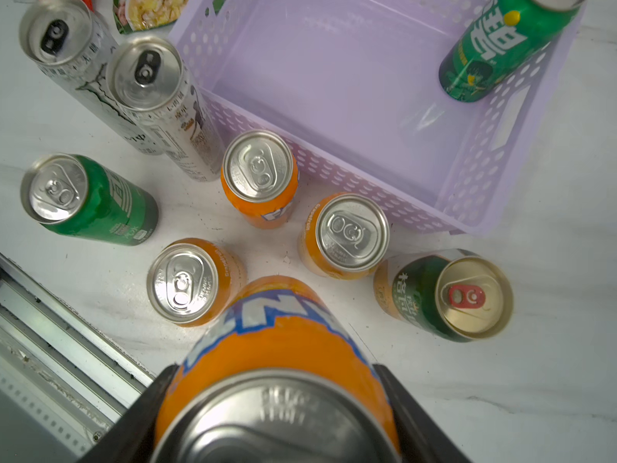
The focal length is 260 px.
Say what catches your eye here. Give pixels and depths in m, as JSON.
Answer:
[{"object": "table", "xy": [557, 340], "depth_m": 0.323}]

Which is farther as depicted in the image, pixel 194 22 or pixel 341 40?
pixel 341 40

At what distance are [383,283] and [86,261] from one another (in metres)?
0.343

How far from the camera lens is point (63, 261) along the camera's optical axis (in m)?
0.278

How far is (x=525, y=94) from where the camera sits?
0.909 ft

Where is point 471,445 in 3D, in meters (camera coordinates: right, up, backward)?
(0.170, -0.211, -0.299)

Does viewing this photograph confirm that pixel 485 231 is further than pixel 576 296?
No

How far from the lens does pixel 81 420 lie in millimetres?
258

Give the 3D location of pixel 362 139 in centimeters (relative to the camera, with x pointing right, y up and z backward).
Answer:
(6.4, 10.6, -33.0)

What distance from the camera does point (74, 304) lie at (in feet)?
0.900

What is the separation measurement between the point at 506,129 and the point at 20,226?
553 mm

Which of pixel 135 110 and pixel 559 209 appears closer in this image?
pixel 135 110

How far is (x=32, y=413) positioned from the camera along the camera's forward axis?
25.3 cm

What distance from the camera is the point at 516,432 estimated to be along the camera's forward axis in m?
0.306

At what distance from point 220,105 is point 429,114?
0.835ft

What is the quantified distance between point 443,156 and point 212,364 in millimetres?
351

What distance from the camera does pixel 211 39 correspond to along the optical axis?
28.4 cm

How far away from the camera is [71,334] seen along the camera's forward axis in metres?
0.273
